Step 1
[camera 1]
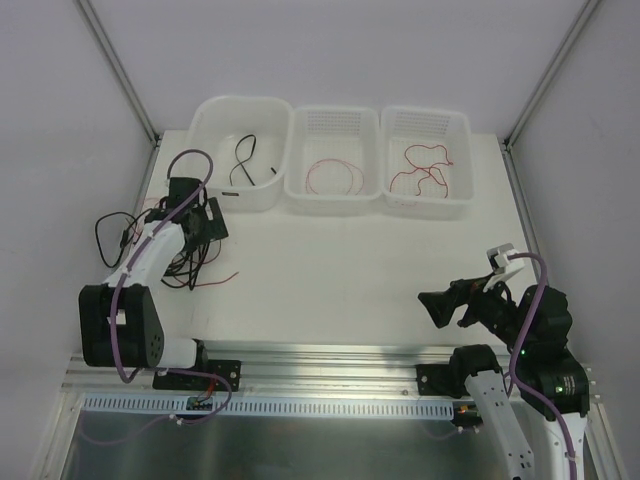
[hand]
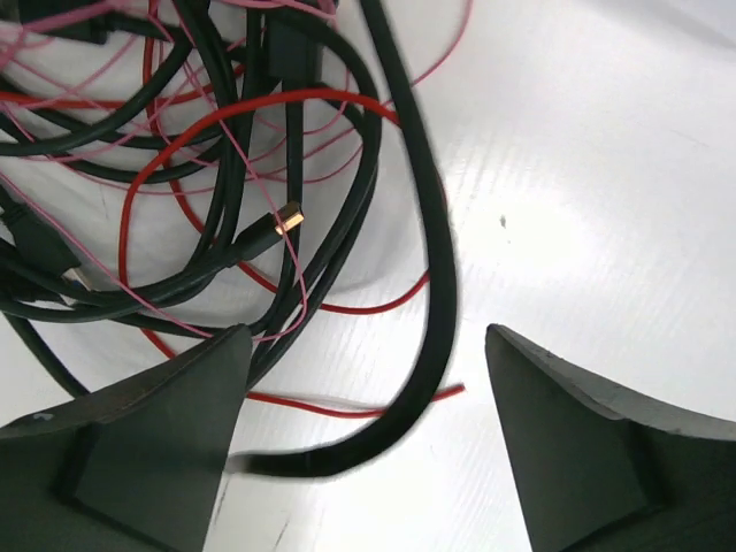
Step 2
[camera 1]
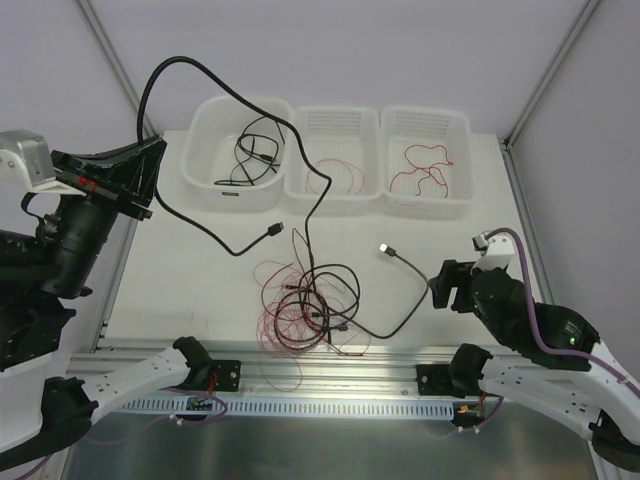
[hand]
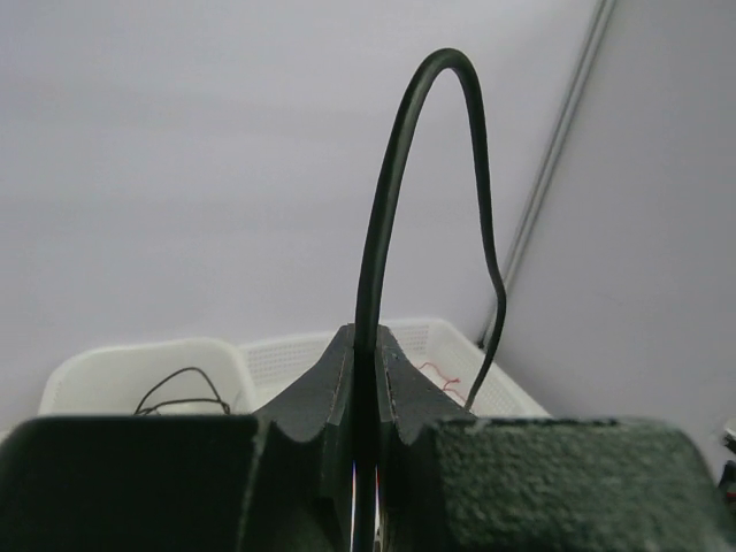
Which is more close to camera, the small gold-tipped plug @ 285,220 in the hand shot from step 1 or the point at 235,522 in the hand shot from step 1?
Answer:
The small gold-tipped plug @ 285,220 in the hand shot from step 1.
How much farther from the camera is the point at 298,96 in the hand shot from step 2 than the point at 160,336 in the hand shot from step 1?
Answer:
18.8 in.
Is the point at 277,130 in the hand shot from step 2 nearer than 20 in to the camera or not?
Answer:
Nope.
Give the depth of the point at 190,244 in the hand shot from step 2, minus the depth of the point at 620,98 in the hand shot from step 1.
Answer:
21.5 in.
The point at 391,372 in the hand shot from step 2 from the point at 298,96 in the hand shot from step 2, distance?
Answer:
Roughly 27.2 in.
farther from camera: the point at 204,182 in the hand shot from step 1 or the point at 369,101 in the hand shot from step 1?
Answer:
The point at 204,182 in the hand shot from step 1.
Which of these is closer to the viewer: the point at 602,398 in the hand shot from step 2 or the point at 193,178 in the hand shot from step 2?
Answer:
The point at 193,178 in the hand shot from step 2.
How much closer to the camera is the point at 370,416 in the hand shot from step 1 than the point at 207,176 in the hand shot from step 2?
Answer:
17.9 in.
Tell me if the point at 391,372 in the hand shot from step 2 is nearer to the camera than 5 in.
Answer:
Yep.
